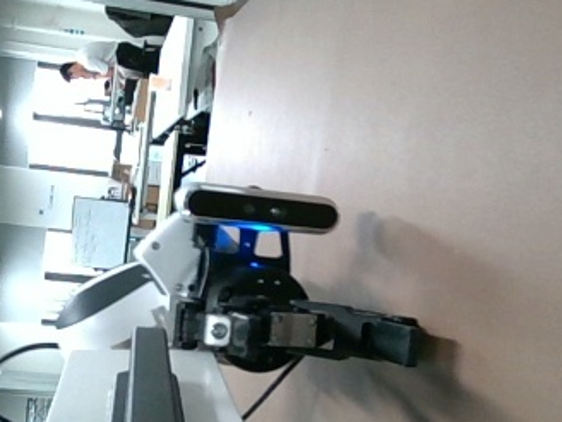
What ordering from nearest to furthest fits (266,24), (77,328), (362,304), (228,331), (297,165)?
(228,331) → (77,328) → (362,304) → (297,165) → (266,24)

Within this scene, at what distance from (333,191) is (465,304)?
0.249 m

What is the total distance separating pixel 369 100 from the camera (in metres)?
0.542

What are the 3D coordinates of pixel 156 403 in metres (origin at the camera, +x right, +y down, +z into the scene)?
(-0.034, 0.053, 0.175)

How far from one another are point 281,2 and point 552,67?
619mm

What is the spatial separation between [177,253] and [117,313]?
0.066 metres

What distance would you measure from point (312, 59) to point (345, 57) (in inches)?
4.14

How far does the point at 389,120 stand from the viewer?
19.62 inches

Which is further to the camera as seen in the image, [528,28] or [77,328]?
[77,328]

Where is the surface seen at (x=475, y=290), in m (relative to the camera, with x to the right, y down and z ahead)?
(0.100, 0.042, 0.356)

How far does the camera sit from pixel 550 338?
0.294m

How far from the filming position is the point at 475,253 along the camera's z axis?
361mm

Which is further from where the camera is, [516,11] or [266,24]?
[266,24]

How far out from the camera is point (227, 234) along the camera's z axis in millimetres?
455

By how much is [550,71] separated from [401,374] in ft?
0.657

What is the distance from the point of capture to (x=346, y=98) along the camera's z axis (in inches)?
23.36

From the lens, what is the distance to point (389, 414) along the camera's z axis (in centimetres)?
43.2

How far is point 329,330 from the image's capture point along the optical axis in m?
0.414

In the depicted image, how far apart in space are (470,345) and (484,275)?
0.037 meters

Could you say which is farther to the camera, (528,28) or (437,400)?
(437,400)

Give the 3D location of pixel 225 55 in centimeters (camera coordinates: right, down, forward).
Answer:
(-11.1, -30.1, 132.1)

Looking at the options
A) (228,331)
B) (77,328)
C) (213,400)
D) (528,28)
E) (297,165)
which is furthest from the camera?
(297,165)

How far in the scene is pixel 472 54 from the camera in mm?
396
